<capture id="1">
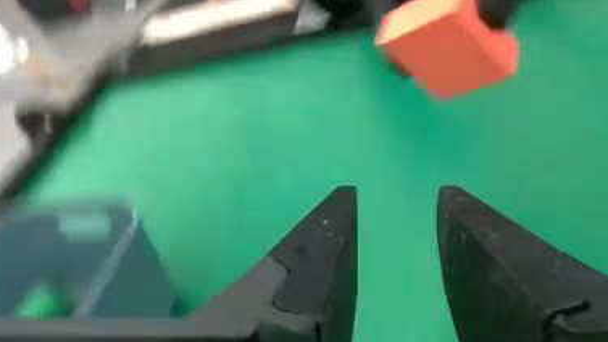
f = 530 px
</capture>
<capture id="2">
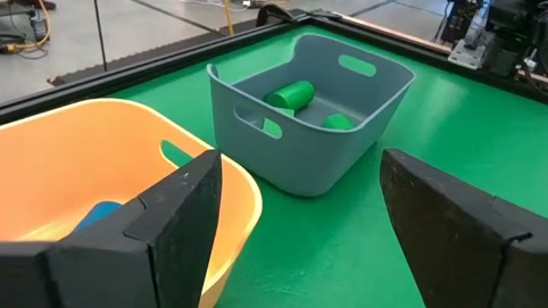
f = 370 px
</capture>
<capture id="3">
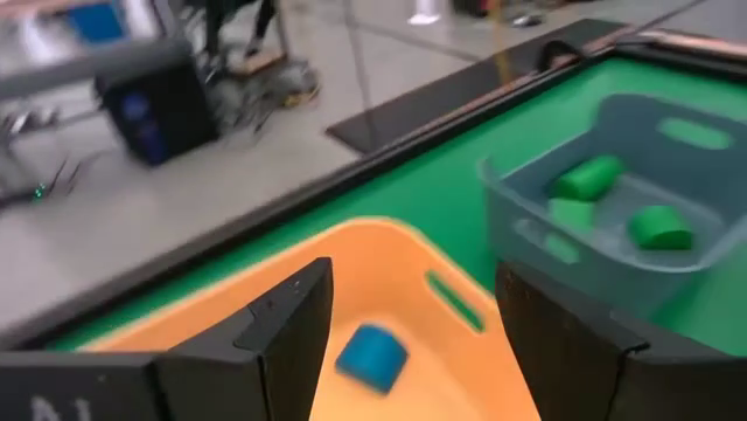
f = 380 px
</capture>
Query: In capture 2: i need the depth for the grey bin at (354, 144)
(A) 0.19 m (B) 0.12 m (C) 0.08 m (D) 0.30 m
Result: D
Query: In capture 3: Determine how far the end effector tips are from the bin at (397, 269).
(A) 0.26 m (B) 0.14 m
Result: B
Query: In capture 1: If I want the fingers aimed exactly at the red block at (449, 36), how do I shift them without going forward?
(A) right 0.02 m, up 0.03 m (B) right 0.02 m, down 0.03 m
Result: A
